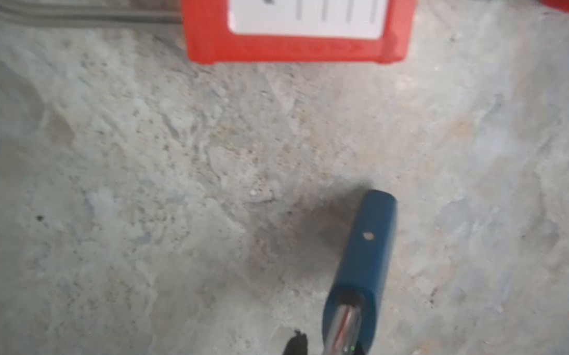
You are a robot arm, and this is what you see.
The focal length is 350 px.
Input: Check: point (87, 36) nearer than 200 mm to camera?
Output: yep
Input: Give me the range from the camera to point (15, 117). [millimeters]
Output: 87 mm from the camera.
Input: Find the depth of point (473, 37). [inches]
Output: 3.6 in, roughly.
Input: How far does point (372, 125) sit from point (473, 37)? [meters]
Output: It's about 0.037 m.
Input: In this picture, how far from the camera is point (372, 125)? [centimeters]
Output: It's roughly 10.2 cm from the lens.
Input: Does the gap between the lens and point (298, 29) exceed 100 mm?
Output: nope
